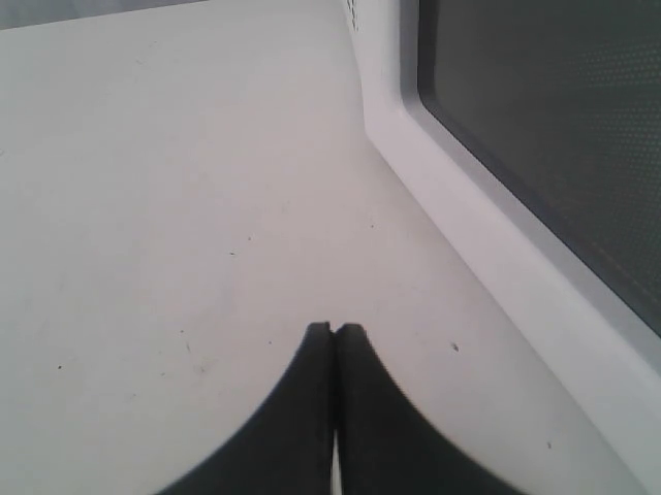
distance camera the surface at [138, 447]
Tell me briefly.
23.9cm.
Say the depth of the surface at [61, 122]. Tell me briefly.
The camera is 46.7cm from the surface at [61, 122].
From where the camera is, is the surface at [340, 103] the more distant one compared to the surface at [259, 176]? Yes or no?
Yes.
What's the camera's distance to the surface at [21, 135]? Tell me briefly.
About 45.7cm from the camera.
